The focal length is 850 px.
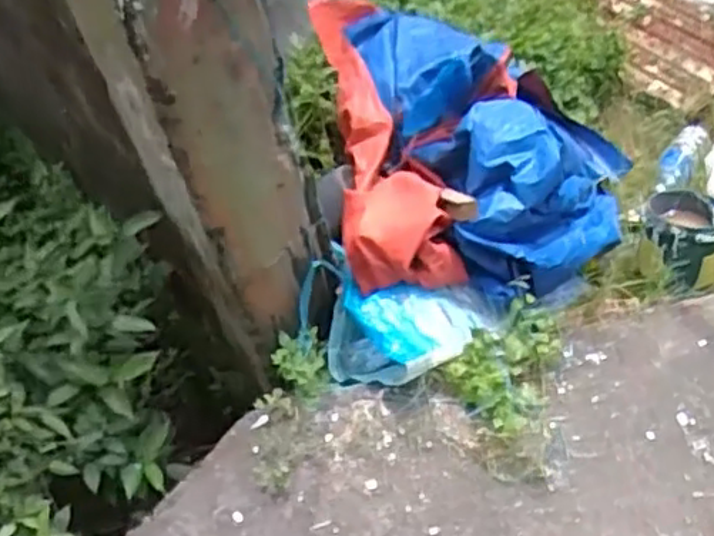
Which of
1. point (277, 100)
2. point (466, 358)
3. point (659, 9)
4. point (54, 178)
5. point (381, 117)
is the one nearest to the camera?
point (277, 100)

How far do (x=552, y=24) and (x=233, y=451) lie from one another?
4.478ft

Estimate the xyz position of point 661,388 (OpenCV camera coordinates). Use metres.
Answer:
(0.565, 0.224, 1.515)

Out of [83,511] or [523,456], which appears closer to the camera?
[523,456]

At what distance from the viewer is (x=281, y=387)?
1.64 m

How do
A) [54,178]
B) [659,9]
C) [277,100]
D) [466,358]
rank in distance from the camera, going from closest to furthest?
1. [277,100]
2. [466,358]
3. [659,9]
4. [54,178]

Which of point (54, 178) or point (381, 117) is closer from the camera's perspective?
point (381, 117)

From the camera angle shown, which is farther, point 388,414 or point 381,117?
point 381,117

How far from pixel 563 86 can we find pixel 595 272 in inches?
23.07

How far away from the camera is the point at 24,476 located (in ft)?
5.43

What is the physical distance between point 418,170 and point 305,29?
526 millimetres

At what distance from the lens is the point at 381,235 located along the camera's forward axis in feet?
5.26

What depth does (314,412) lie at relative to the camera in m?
1.57

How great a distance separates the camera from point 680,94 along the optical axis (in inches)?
82.17

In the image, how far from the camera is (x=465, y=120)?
1559mm

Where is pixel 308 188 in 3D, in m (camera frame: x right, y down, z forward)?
(-0.083, -0.141, 1.525)

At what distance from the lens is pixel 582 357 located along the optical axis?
156.8 cm

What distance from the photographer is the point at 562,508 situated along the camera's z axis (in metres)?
1.40

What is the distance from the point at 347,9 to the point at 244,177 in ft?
3.56

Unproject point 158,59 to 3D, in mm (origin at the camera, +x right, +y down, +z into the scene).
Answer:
(-265, -283, 1179)

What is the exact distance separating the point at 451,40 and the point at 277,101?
84.2cm

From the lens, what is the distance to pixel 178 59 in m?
1.19

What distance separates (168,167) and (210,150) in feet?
0.22
